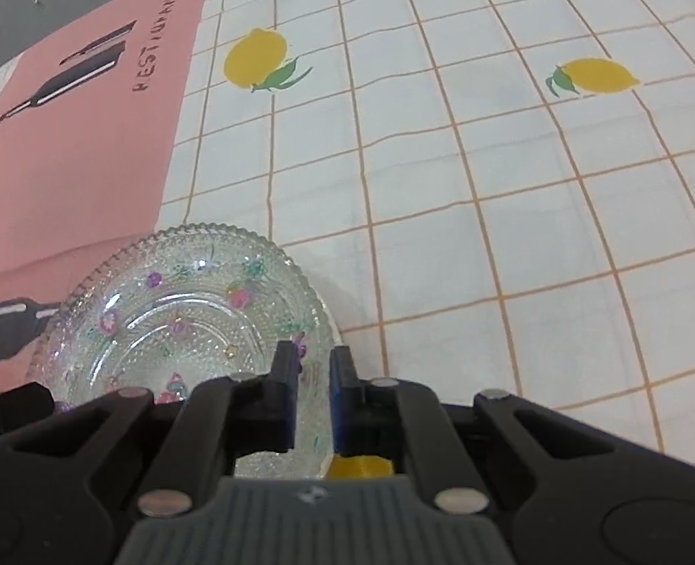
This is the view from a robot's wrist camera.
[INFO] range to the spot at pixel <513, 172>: 22.5 centimetres
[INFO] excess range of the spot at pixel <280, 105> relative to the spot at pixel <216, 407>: 20.9 centimetres
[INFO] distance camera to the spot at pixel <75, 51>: 45.0 centimetres
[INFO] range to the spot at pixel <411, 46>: 28.5 centimetres
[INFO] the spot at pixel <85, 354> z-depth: 19.8 centimetres
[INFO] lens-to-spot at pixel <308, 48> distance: 31.4 centimetres
